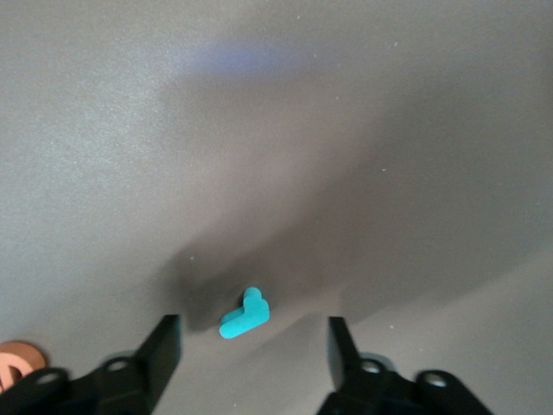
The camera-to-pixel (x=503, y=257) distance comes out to 164 millimeters.
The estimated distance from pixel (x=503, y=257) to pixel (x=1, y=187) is 230 millimeters.
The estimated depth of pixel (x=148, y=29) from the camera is 124 millimeters.
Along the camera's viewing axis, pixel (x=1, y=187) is 138 millimeters out.
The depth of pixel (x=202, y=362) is 171 millimeters.
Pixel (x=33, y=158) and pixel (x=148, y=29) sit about 70 millimeters from each other.
